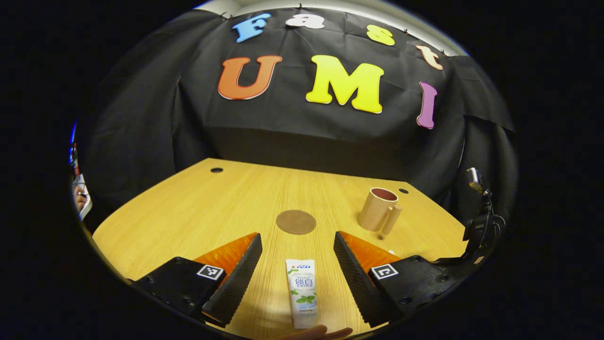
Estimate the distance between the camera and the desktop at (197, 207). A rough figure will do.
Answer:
roughly 31 centimetres
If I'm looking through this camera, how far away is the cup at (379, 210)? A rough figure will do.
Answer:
roughly 29 centimetres
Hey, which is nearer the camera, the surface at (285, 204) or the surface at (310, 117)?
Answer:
the surface at (285, 204)
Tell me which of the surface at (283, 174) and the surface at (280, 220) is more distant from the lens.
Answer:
the surface at (283, 174)
